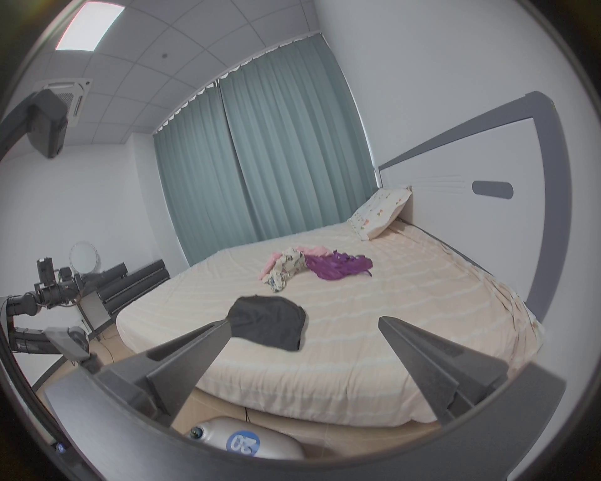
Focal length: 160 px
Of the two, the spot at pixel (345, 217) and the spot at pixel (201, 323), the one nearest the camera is the spot at pixel (201, 323).
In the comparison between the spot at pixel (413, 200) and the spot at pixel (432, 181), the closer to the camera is the spot at pixel (432, 181).
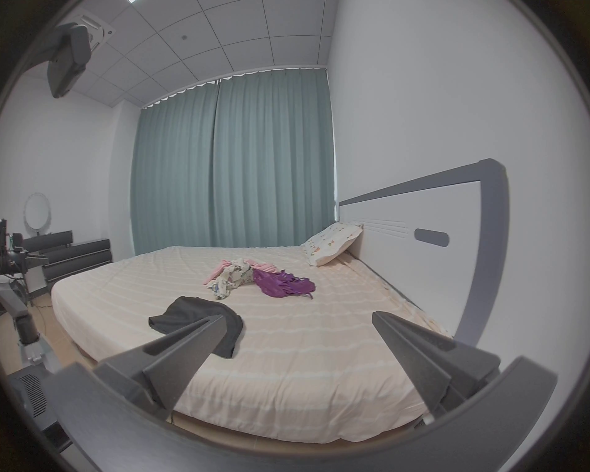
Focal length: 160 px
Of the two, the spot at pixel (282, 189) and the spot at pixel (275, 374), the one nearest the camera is the spot at pixel (275, 374).
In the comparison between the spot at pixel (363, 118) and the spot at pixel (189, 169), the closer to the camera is the spot at pixel (363, 118).
